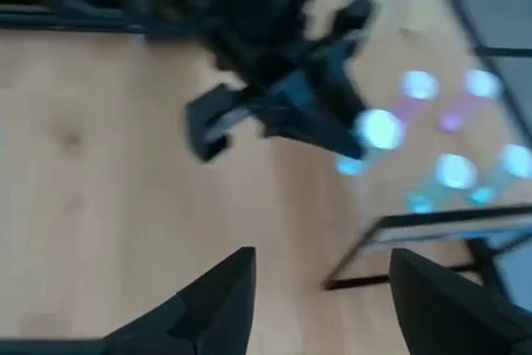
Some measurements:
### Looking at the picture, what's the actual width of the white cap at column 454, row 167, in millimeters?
Around 30 mm

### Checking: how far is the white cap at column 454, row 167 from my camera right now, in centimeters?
Around 28.2 cm

